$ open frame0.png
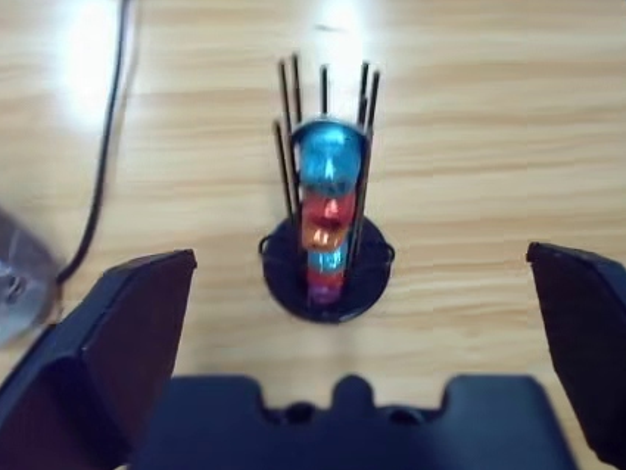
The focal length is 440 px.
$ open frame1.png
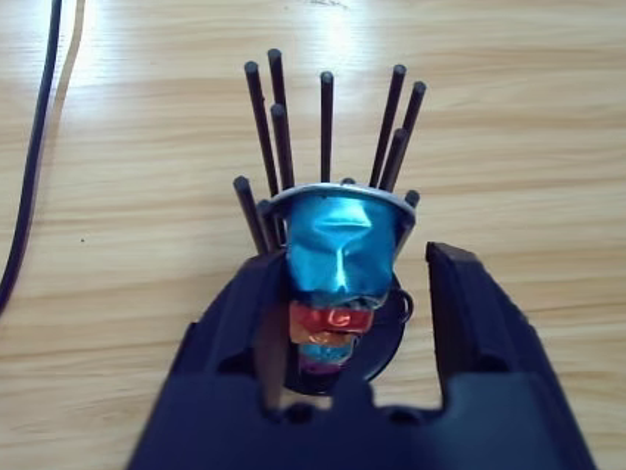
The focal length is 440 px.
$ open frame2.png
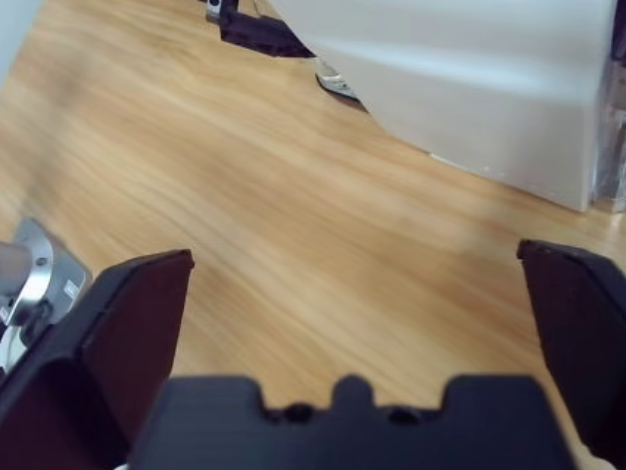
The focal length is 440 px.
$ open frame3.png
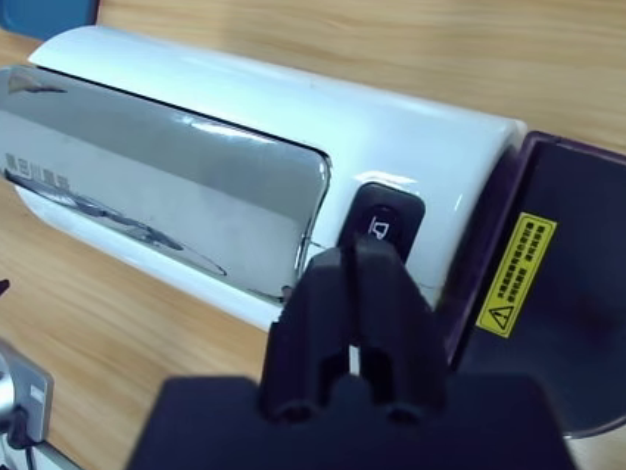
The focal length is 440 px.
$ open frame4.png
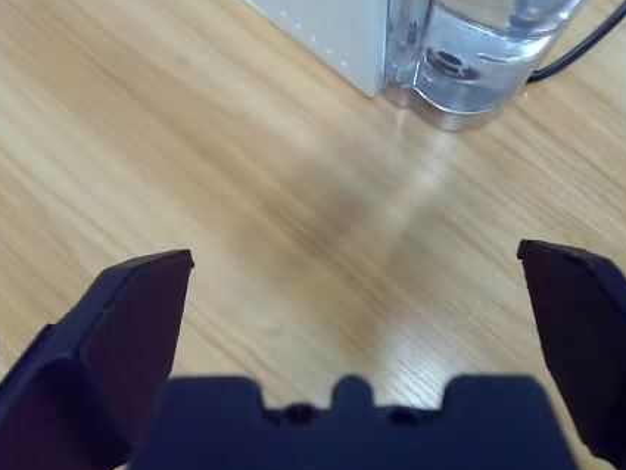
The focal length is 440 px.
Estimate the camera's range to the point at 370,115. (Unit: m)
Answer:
0.279 m
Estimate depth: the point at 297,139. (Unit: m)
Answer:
0.283 m
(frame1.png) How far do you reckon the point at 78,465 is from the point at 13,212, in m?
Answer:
0.177 m
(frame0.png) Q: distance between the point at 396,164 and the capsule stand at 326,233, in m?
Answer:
0.216 m
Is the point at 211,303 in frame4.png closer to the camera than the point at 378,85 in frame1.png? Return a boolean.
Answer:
true
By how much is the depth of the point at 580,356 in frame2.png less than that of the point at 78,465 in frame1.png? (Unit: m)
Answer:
0.173 m
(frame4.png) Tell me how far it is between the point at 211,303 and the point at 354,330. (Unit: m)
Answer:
0.090 m
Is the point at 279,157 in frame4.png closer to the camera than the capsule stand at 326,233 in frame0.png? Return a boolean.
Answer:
false
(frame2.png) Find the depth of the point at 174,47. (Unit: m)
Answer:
0.579 m
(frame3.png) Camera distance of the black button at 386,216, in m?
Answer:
0.116 m
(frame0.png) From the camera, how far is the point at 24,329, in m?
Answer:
0.339 m
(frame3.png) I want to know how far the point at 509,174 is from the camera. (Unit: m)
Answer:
0.149 m
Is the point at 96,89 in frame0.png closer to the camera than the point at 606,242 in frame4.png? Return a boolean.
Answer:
false
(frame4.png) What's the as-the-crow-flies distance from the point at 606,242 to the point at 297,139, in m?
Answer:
0.199 m
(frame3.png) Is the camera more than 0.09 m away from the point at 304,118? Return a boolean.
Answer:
true
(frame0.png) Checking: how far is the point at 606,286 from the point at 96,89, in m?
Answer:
0.499 m
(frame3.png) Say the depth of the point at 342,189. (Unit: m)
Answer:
0.123 m
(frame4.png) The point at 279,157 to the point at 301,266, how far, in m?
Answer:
0.069 m
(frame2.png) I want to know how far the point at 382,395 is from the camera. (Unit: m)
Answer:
0.325 m
